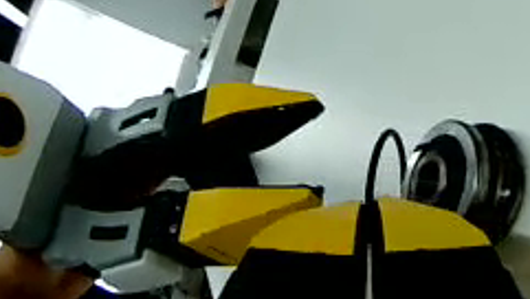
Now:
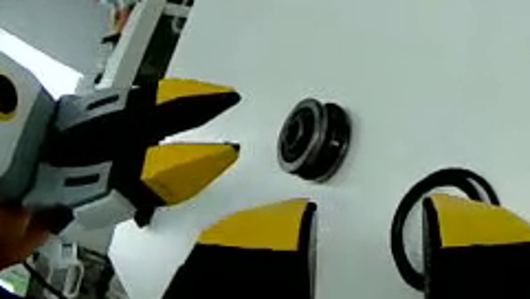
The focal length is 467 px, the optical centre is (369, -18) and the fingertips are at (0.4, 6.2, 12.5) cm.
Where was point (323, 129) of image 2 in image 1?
[484, 175]
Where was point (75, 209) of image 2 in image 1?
[103, 272]
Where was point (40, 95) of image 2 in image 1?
[61, 116]
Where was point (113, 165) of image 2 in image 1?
[146, 215]
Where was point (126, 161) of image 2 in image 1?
[165, 208]
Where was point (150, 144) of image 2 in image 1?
[193, 187]
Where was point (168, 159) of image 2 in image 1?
[216, 214]
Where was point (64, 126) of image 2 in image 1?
[94, 152]
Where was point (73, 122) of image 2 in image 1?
[104, 146]
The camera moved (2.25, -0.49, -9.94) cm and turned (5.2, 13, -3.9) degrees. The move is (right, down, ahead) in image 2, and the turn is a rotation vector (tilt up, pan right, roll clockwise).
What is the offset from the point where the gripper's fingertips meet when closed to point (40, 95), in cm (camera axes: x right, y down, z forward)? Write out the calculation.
In image 1: (61, 116)
Lens distortion: noticeable, but triangulation still works here
Without the rotation = (61, 116) rotated by (-5.2, -13, 3.9) degrees = (-150, 167)
Disparity in x = -150 − 40 = -190 px
Pixels from centre = -150 − 369 = -519 px
Depth = (focal length × move right − pixels from centre × move ahead) ÷ disparity = (467 × 2.25 − (-519) × (-9.94)) ÷ (-190) = (1050.75 − 5158.86) ÷ (-190) = -4108.11 ÷ (-190) = 21.6 cm
Right of the camera ≈ -19.1 cm
Down from the camera ≈ 6.6 cm
Offset = (right, down, depth) − fingertips = (-19.1, 6.6, 21.6) − (0.4, 6.2, 12.5) = (-19.5, 0.4, 9.1) cm
Between the fingers? no
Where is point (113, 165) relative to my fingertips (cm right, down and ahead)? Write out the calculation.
In image 1: (146, 215)
Lens distortion: noticeable, but triangulation still works here
Without the rotation = (146, 215) rotated by (-5.2, -13, 3.9) degrees = (-43, 292)
Disparity in x = -43 − 113 = -156 px
Pixels from centre = -43 − 369 = -412 px
Depth = (focal length × move right − pixels from centre × move ahead) ÷ disparity = (467 × 2.25 − (-412) × (-9.94)) ÷ (-156) = (1050.75 − 4095.28) ÷ (-156) = -3044.53 ÷ (-156) = 19.5 cm
Right of the camera ≈ -12.8 cm
Down from the camera ≈ 9.2 cm
Offset = (right, down, depth) − fingertips = (-12.8, 9.2, 19.5) − (0.4, 6.2, 12.5) = (-13.2, 3.0, 7.0) cm
Between the fingers? no
